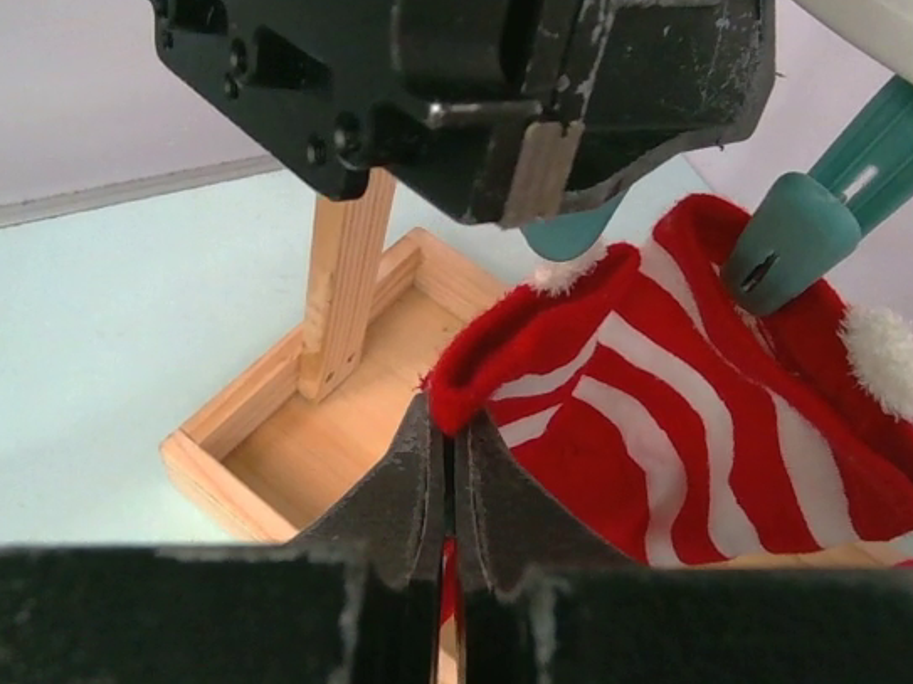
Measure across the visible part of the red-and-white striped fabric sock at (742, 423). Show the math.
True span ≈ 8.5 cm
Opposite edges: (536, 280), (902, 534)
Apparent span = √((902 − 536)² + (534 − 280)²) = 446 px
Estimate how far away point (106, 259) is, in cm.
52.6
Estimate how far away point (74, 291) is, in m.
0.506
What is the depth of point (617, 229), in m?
0.640
